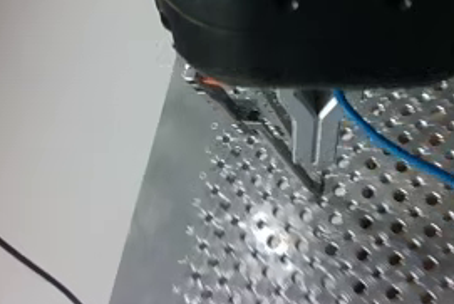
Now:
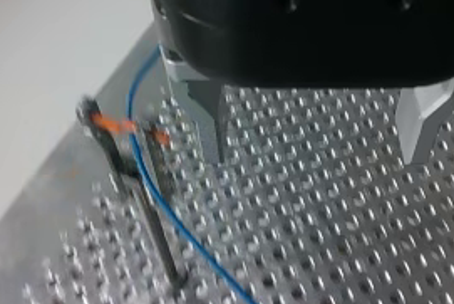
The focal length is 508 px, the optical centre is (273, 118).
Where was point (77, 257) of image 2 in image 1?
[221, 191]
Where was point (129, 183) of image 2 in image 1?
[251, 125]
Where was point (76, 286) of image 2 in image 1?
[229, 216]
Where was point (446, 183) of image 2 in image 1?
out of view
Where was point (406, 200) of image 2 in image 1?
out of view
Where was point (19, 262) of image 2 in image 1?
[174, 209]
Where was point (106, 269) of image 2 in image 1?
[250, 195]
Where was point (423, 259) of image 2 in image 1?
out of view
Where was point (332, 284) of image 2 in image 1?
out of view
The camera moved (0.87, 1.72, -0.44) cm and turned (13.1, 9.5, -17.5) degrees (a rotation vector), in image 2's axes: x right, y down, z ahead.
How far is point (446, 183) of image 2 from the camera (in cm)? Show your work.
Same point in image 1: out of view, so can't triangulate
Estimated depth ≈ 38.6 cm
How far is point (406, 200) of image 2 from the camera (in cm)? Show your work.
Same point in image 1: out of view, so can't triangulate
Estimated depth ≈ 37.3 cm
